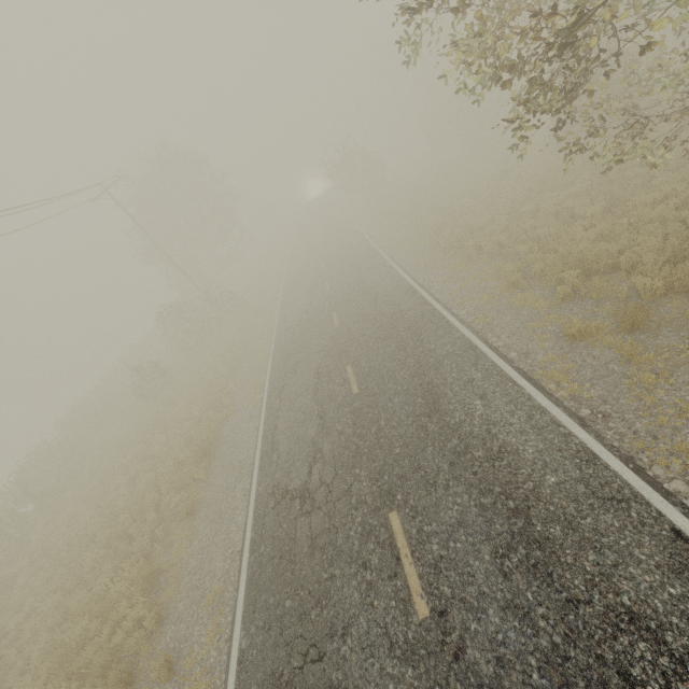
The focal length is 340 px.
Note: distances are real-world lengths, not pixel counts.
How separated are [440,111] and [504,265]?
31.3 meters

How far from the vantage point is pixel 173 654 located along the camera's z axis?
23.1 ft

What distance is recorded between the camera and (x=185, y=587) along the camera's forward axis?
8250 millimetres

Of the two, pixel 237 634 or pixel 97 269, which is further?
pixel 97 269

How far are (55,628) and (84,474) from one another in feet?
28.5

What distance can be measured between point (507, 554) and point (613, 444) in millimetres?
2585

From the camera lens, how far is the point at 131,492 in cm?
1361

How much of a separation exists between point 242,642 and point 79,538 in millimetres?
10345

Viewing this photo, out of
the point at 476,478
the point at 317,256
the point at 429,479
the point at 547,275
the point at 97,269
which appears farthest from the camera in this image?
the point at 97,269

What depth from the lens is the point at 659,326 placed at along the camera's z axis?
6977 mm

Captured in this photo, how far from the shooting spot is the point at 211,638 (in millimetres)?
6730

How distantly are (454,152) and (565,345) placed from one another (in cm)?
2857

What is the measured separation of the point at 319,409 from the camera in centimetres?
1057

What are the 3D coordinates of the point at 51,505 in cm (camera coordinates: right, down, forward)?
(-1417, 777, 1664)

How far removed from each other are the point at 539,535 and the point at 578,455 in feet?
5.02

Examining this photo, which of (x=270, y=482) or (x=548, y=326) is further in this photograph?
(x=270, y=482)

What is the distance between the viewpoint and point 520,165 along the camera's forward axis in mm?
19328

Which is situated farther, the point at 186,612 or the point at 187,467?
the point at 187,467

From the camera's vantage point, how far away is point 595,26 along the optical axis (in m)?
4.41

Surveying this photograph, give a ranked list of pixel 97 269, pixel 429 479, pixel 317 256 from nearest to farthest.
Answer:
pixel 429 479 → pixel 317 256 → pixel 97 269

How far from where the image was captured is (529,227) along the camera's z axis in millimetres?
12695
